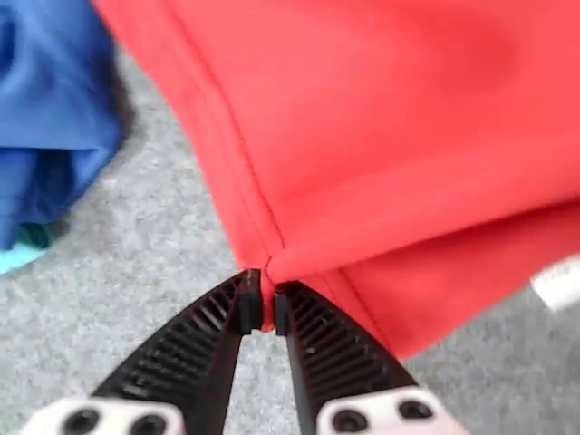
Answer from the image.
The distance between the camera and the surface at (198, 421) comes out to 7.5 centimeters.
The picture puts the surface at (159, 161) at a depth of 14.9 centimeters.
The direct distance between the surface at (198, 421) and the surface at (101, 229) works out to 10.0 centimeters.
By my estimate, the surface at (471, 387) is 14.0 centimeters from the camera.
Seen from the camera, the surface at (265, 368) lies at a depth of 15.2 centimeters.
